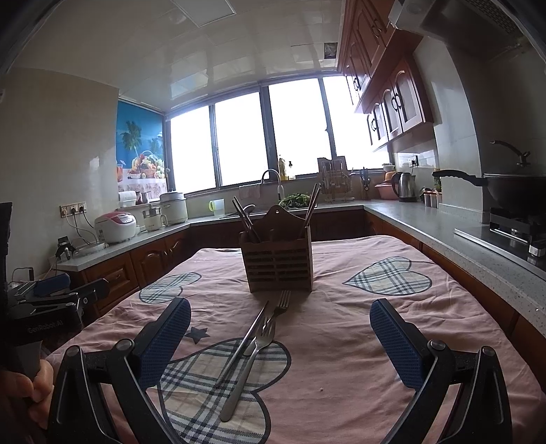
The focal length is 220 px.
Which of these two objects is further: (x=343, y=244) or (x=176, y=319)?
(x=343, y=244)

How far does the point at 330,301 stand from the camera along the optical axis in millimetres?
377

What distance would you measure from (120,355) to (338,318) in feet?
1.08

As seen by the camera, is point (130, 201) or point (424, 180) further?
point (130, 201)

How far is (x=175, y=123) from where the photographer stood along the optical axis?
2.46 metres

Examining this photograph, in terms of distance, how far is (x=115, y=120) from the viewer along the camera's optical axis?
145.3 centimetres

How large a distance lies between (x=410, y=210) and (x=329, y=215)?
630 millimetres

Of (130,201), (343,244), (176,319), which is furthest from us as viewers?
(130,201)

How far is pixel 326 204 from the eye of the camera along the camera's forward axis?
1.74 meters

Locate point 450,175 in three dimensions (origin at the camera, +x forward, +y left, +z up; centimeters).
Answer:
(48.7, -54.2, 15.7)

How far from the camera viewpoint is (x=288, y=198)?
1.86m

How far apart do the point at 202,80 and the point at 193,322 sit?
2.38 meters

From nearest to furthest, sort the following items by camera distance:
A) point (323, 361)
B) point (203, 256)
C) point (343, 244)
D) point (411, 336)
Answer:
point (411, 336), point (323, 361), point (343, 244), point (203, 256)

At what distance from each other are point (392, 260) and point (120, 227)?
1511 mm

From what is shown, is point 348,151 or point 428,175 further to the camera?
point 348,151

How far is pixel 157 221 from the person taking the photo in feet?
5.42

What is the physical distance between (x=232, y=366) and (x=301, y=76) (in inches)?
102.71

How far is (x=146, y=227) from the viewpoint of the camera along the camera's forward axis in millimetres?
1609

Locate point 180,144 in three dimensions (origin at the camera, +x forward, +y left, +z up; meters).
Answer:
(2.496, 1.205, 1.023)

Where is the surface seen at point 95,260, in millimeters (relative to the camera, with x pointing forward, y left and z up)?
(830, 930, -182)

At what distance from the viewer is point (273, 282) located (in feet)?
1.49

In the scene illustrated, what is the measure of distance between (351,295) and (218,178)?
7.539ft

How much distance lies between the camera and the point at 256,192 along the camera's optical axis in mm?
2156
